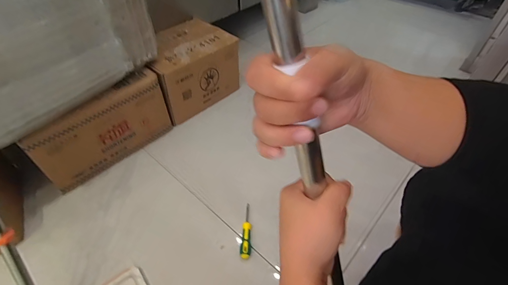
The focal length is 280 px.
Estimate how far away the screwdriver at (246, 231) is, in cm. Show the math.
Edges: (246, 203), (245, 259)
Real span across the view ≈ 15.1 cm
Span in the image = √((246 - 245)² + (259 - 203)²) = 56 px
Distance = focal length × real span / span in the image = 280 × 15.1 / 56 = 75.5 cm
